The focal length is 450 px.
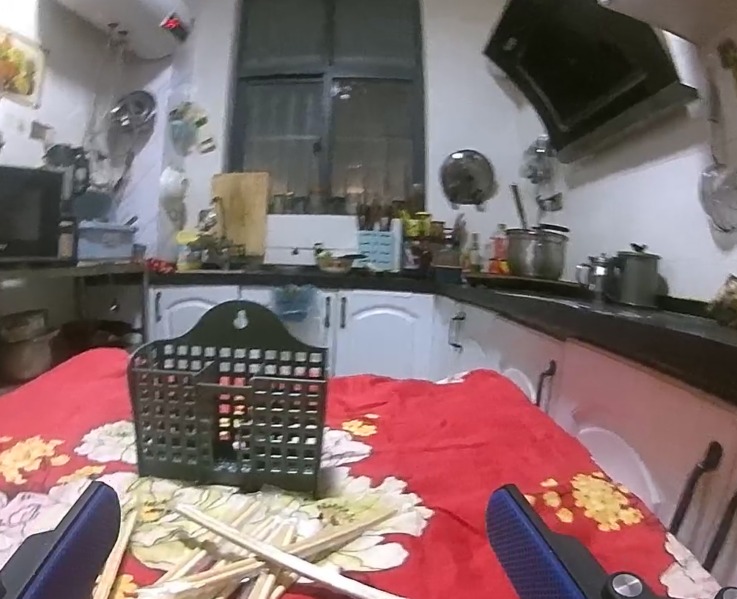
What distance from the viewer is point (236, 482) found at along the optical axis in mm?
369

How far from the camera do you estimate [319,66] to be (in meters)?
2.53

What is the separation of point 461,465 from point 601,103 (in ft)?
4.47

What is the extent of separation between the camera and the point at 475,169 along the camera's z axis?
2.36 meters

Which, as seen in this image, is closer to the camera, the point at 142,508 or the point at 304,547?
the point at 304,547

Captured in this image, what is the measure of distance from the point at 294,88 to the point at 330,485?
8.744 feet

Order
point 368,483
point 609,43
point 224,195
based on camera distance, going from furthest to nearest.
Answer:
point 224,195 > point 609,43 > point 368,483

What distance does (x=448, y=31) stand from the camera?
7.840ft

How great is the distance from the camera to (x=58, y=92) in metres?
1.52

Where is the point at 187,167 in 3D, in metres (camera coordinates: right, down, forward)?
(-1.019, -0.799, 2.393)

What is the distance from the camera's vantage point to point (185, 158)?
238.7cm

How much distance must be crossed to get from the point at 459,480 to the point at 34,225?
3.989 feet

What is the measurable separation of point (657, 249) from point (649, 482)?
103.5cm

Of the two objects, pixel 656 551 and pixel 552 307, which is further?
pixel 552 307

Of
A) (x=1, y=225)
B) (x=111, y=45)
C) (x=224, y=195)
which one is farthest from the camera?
(x=224, y=195)

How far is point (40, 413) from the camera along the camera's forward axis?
0.46 metres

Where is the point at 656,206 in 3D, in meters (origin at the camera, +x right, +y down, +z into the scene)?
(0.891, -0.313, 1.164)

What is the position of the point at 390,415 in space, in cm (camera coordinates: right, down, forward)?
(3.1, 15.0, 57.6)

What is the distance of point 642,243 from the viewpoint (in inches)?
48.94

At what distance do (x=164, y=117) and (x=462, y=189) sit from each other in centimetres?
164.5

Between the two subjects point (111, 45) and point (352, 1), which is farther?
point (352, 1)

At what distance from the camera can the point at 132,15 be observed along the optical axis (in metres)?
1.57

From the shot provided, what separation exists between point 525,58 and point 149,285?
1.86 meters
